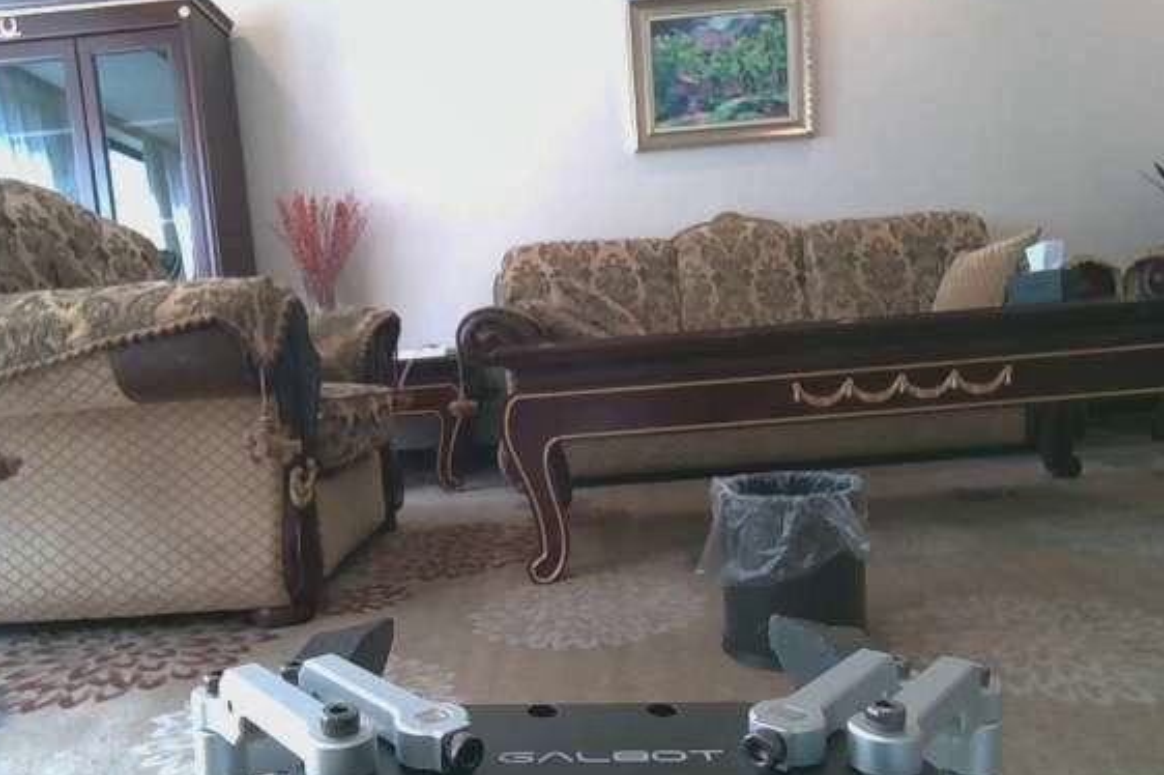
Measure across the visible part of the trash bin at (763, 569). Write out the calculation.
Actual size ≈ 21.8 cm
Edge pixels: (709, 572), (862, 565)
Size in the image = √((862 − 709)² + (572 − 565)²) = 153 px
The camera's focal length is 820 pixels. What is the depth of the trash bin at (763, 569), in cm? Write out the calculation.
Distance from the camera = focal length × actual size ÷ size in the image = 820 × 21.8 ÷ 153 = 116.8 cm
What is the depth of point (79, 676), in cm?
139.8
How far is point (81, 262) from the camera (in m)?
1.916
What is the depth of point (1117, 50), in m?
3.538
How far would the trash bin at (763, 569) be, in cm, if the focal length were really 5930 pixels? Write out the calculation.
Distance from the camera = focal length × actual size ÷ size in the image = 5930 × 21.8 ÷ 153 = 844.9 cm
